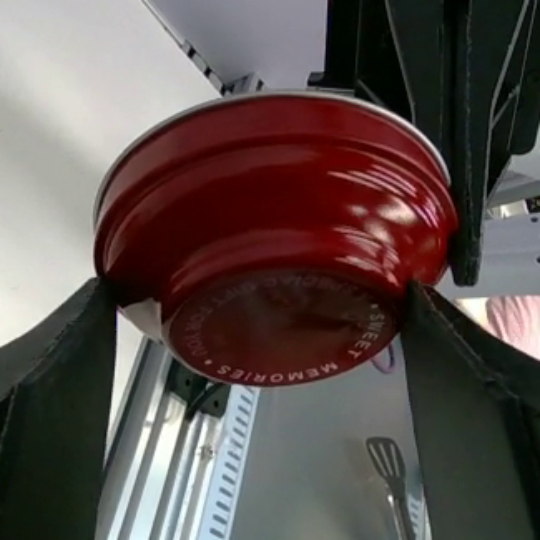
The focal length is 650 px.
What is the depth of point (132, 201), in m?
0.132
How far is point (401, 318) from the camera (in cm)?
13.9
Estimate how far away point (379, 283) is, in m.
0.129
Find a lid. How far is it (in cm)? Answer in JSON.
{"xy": [274, 221], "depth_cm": 12.6}
